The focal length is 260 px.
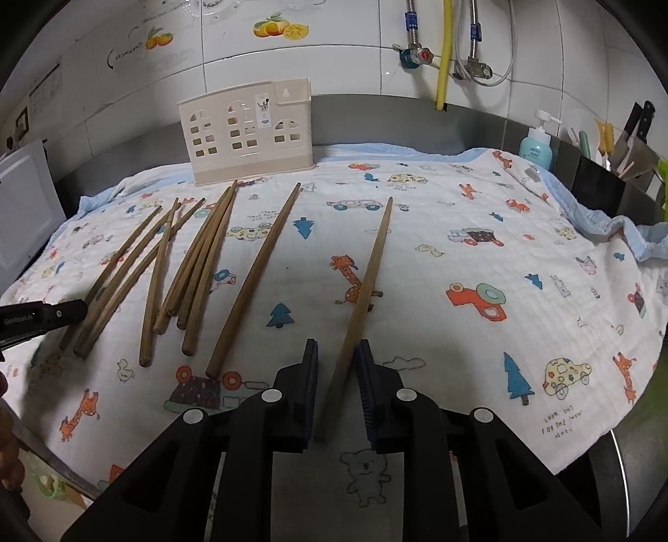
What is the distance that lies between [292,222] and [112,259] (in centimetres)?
21.1

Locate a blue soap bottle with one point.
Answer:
(537, 145)

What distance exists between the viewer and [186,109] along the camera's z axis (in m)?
0.256

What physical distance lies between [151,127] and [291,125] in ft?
1.092

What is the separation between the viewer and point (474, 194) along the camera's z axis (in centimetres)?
28.3

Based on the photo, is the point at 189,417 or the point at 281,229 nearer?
the point at 189,417

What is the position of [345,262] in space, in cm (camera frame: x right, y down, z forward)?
(0.9, -1.5, 18.4)

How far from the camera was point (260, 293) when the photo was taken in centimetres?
16.4

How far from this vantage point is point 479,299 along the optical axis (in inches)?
6.00

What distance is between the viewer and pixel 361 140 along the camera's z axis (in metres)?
0.436

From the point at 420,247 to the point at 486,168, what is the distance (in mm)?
337

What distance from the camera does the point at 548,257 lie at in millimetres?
185

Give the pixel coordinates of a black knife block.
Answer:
[597, 183]

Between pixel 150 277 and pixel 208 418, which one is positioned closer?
pixel 208 418

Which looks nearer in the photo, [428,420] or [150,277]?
[428,420]

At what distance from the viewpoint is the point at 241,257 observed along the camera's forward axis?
0.195m

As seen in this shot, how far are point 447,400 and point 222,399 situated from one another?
0.110 metres

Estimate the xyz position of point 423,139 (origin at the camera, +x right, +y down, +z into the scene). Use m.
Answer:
(0.182, -0.293, 0.438)

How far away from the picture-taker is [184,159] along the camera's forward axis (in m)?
0.395
